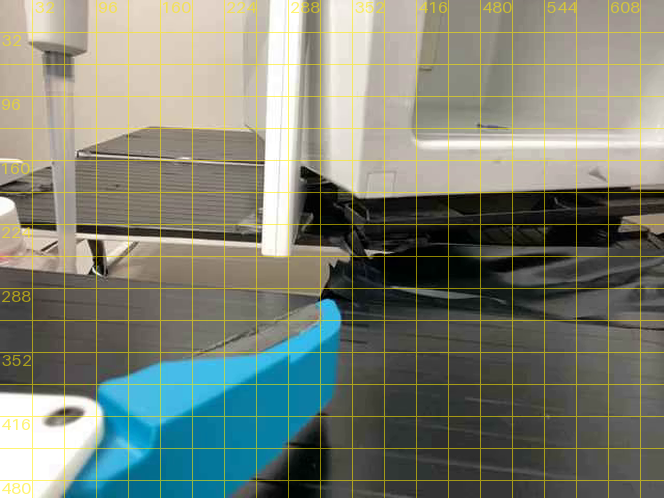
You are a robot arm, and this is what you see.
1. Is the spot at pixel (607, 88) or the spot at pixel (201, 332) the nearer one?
the spot at pixel (201, 332)
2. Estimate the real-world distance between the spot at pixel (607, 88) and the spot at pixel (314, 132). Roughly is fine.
roughly 12 inches
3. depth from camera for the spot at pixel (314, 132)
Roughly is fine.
roughly 13 inches
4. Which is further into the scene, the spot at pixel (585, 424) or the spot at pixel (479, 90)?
the spot at pixel (479, 90)
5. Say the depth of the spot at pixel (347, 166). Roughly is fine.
roughly 12 inches
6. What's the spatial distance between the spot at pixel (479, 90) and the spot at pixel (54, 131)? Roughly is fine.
roughly 19 inches
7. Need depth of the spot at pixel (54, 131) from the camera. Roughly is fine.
roughly 11 inches
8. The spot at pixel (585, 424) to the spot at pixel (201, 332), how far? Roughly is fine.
roughly 7 inches
